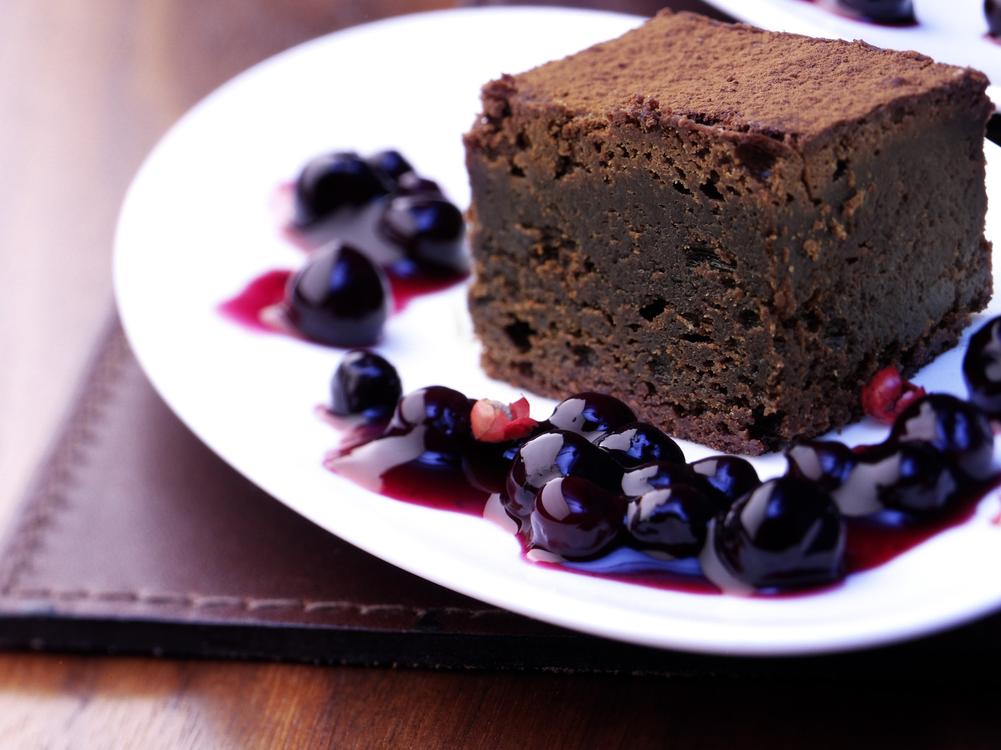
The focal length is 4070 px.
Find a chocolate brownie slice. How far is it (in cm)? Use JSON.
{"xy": [726, 224], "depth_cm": 54.8}
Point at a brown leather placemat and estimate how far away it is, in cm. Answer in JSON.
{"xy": [321, 596], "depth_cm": 55.0}
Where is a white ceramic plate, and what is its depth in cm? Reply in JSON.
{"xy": [435, 343], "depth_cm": 58.4}
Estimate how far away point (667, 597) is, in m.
0.514
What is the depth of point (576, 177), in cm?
56.1
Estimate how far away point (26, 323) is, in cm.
64.8
